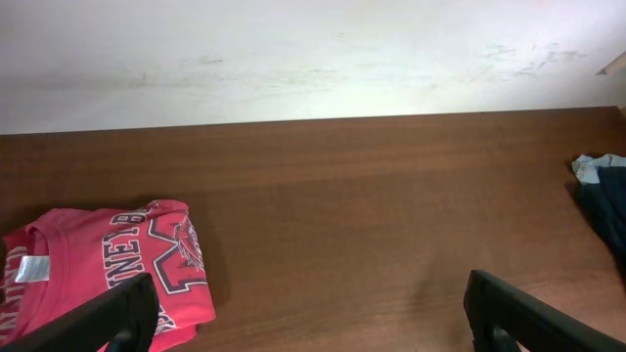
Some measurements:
I want to know how far pixel (585, 157) is from the camera. [m] Leave out the unit.
0.77
Estimate depth: pixel (293, 53). [m] Leave out the unit.
0.54
From where this photo was taken, how far away is pixel (159, 195)? [m] Leave out the unit.
0.58
What depth does the camera see pixel (291, 87) at? [m] Leave out the unit.
0.61
